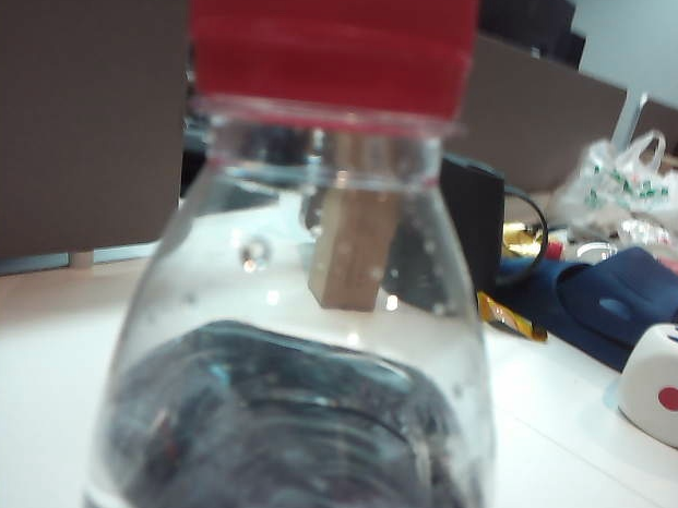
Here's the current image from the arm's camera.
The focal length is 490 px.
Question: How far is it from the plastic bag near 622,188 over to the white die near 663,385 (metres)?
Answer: Estimated: 0.788 metres.

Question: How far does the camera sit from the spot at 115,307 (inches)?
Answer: Somewhere near 18.6 inches.

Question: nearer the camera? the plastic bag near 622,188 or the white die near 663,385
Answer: The white die is closer.

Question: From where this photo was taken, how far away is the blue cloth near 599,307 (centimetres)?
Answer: Approximately 52.5 centimetres.

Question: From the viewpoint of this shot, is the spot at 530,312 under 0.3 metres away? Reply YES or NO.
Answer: NO.

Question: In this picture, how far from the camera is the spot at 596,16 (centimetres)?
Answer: I'd say 310.0 centimetres.

